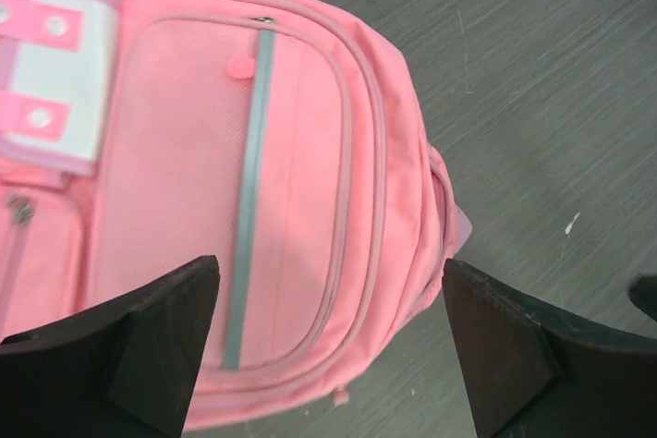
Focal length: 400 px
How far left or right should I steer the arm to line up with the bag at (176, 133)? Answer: left by 9.5 cm
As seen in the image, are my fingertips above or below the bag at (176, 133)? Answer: below
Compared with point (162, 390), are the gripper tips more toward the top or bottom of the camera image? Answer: top
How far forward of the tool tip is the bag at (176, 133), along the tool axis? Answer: 11.5 cm
